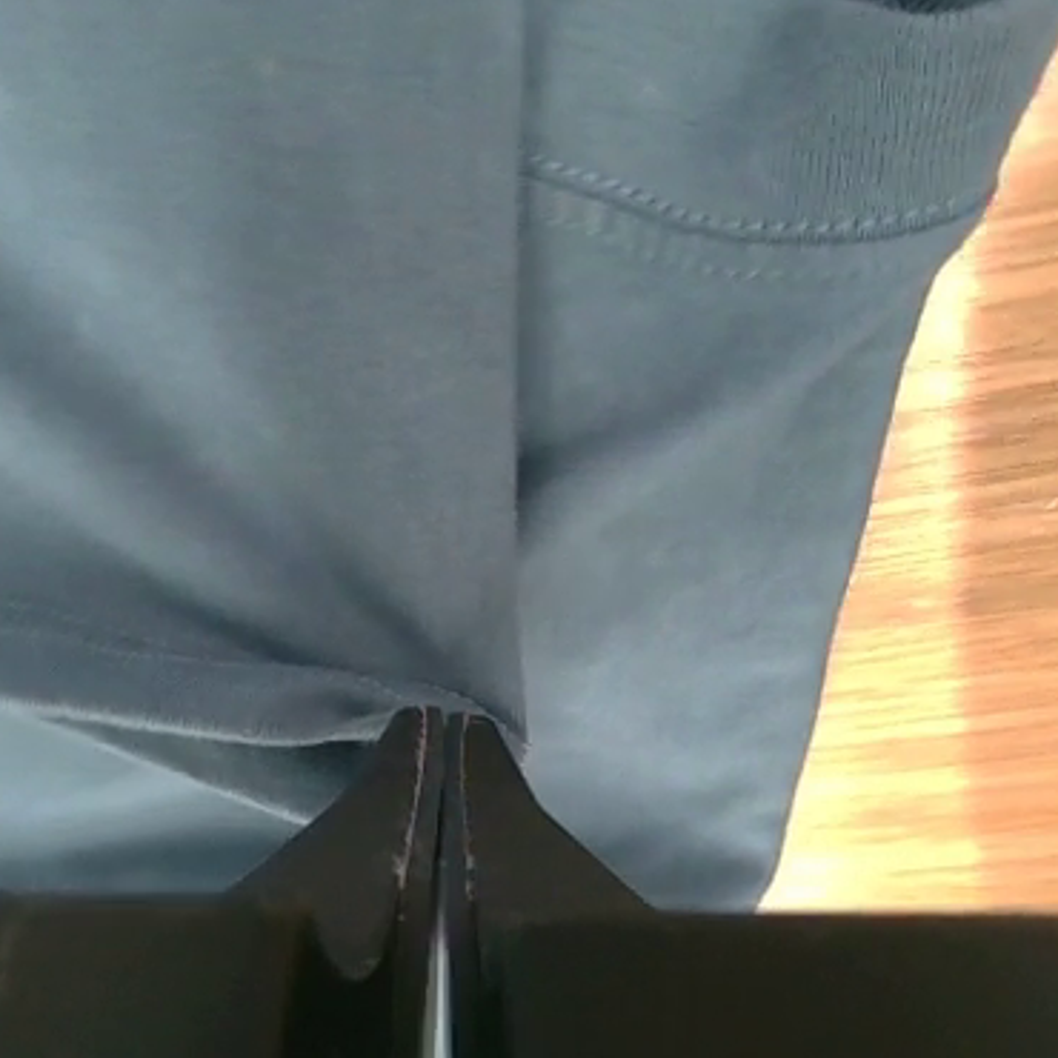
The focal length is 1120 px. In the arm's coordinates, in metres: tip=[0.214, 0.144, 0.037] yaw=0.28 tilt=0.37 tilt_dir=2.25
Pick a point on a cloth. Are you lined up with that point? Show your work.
Cloth: pixel (127, 356)
Where the gripper would land: (466, 655)
Error right in the image: about -0.048 m
Error up in the image: about 0.042 m
Image right, in the arm's axes = (cos(yaw), sin(yaw)) = (cos(0.28), sin(0.28)) = (0.961, 0.276)
Image up, in the arm's axes = (-sin(yaw), cos(yaw)) = (-0.276, 0.961)
Move = error right * image right + error up * image up = -0.048 * (0.961, 0.276) + 0.042 * (-0.276, 0.961) = (-0.058, 0.027) m
Target = tip + move = (0.214, 0.144) + (-0.058, 0.027) = (0.156, 0.171) m
Length of the move = sqrt((-0.058)^2 + 0.027^2) = 0.064 m
Lined up (within 0.02 m)? 0.064 >= 0.02, so no
